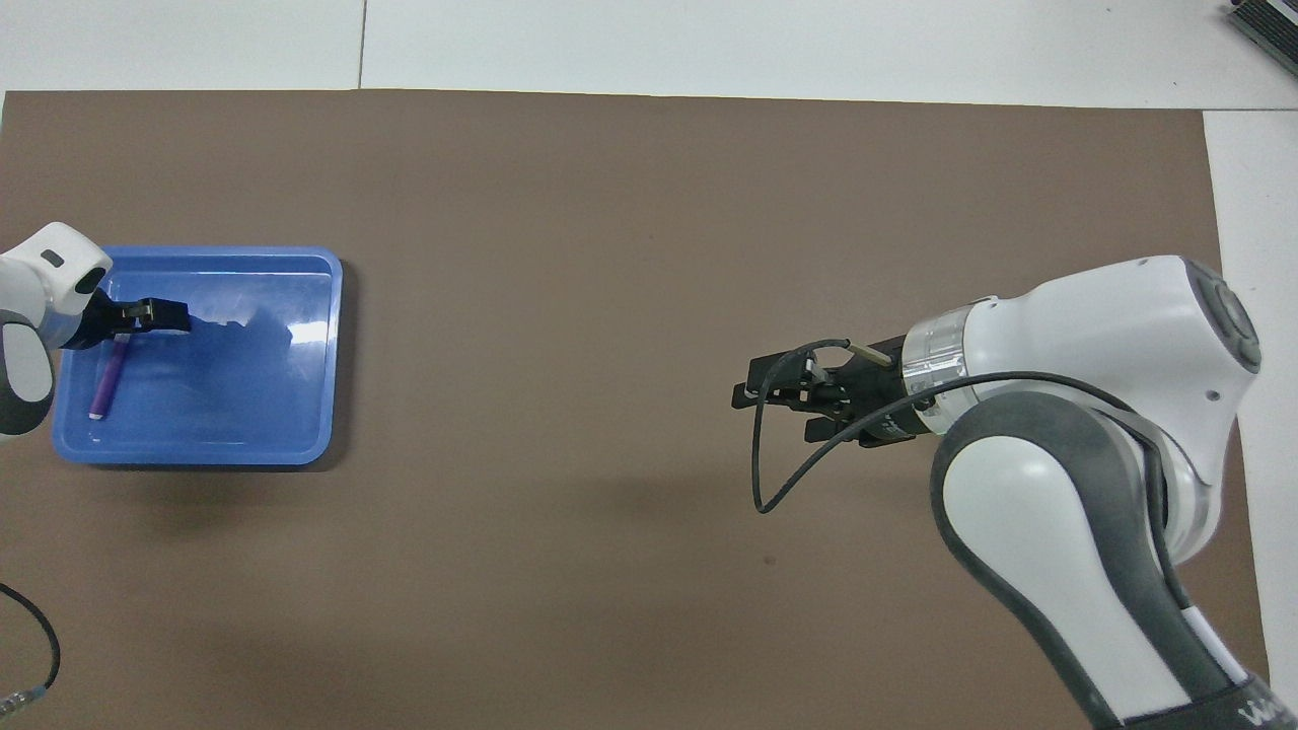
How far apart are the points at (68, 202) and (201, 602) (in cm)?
54.8
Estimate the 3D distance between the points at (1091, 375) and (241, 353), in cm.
90.4
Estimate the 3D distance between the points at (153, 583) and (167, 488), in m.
0.11
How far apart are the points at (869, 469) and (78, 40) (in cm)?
119.6
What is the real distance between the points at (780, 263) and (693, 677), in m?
0.52
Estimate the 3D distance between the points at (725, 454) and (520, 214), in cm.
41.0
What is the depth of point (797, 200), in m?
0.92
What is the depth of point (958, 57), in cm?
94.2
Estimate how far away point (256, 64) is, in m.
0.94
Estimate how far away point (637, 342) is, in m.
0.89
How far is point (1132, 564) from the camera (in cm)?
29.9
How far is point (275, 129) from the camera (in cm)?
92.6
